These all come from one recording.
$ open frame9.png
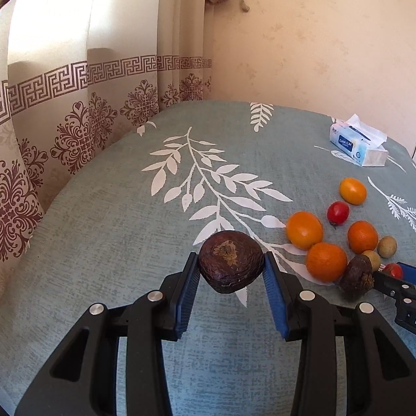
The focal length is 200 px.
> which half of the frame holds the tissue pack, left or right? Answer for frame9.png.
right
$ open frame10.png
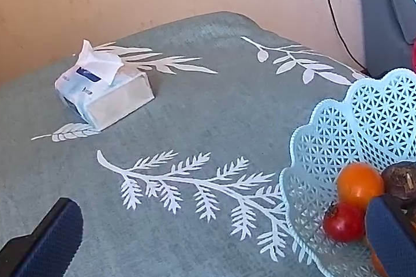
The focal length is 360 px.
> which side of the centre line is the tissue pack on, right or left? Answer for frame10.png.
left
